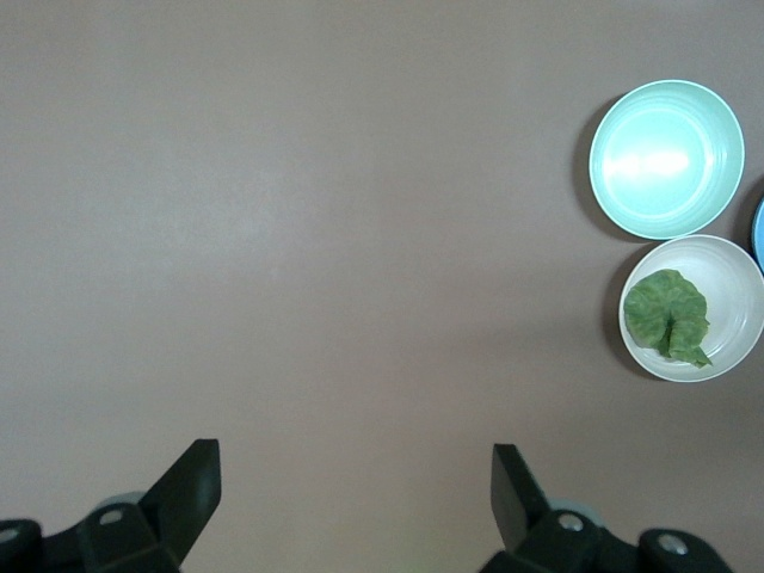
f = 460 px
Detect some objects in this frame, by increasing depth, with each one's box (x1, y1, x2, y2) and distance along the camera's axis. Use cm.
1. mint green bowl: [590, 80, 745, 240], 60.2 cm
2. green lettuce leaf: [624, 270, 711, 368], 61.1 cm
3. white bowl: [618, 235, 764, 382], 61.4 cm

